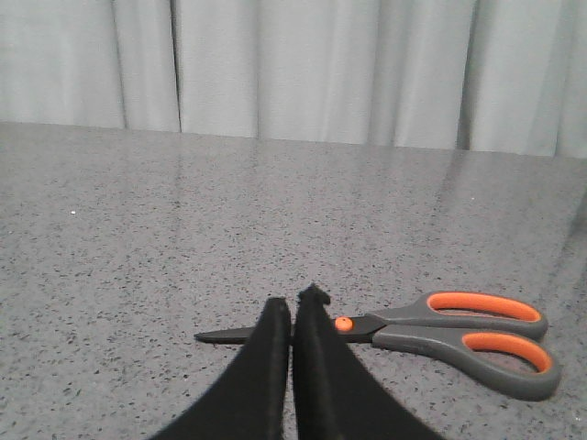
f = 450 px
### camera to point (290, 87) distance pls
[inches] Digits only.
24.2

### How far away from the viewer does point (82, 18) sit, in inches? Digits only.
21.7

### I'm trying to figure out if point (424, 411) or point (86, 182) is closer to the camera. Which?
point (424, 411)

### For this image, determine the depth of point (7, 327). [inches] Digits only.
9.4

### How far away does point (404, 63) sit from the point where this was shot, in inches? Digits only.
23.9

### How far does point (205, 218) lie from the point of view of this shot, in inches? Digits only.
14.9

